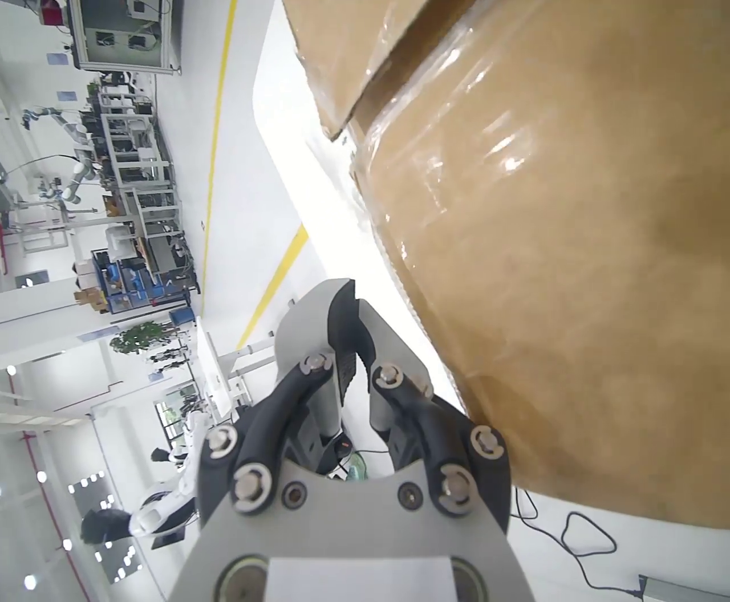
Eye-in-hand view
Does pixel <190, 491> appear deeper in the image than pixel <353, 270>? Answer in JSON.
=> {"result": true}
Does pixel <140, 182> appear deeper in the image than pixel <193, 105>? Answer in JSON.
=> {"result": true}
Does pixel <146, 357> appear deeper in the image than pixel <100, 162>? Answer in JSON.
=> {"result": true}
Given 3.1 m, is pixel <64, 270> nearer the camera than that? Answer in JSON.
=> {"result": false}
